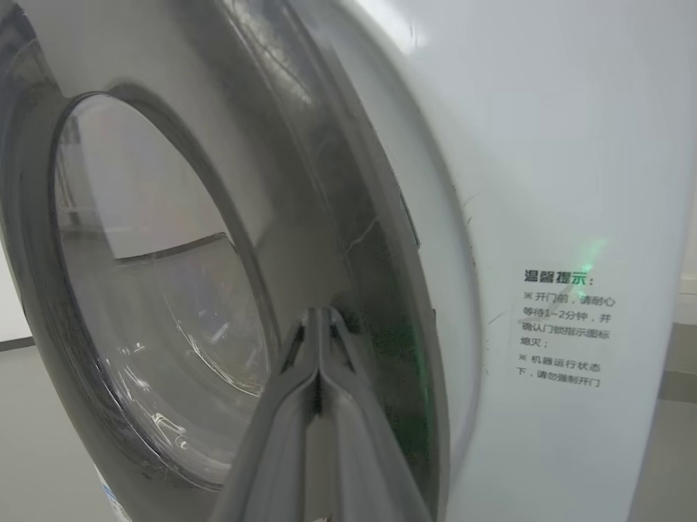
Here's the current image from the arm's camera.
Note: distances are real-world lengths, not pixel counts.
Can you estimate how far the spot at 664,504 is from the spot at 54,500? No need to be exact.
approximately 1.00 metres

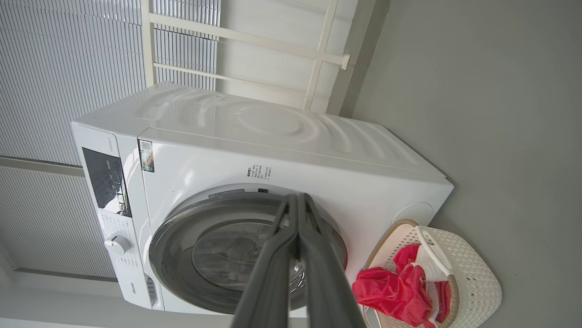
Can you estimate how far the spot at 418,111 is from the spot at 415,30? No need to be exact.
approximately 0.28 metres

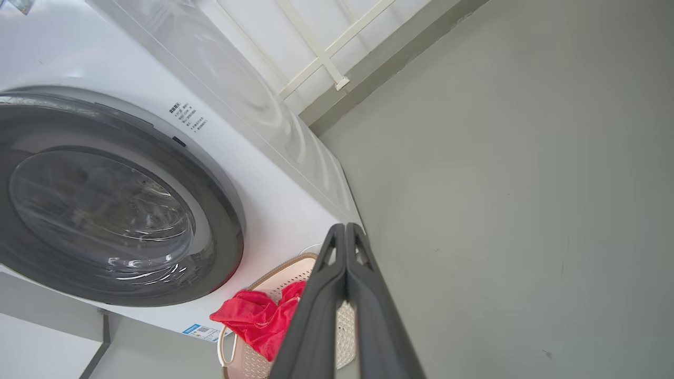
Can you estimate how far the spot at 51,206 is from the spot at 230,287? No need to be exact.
approximately 0.37 metres

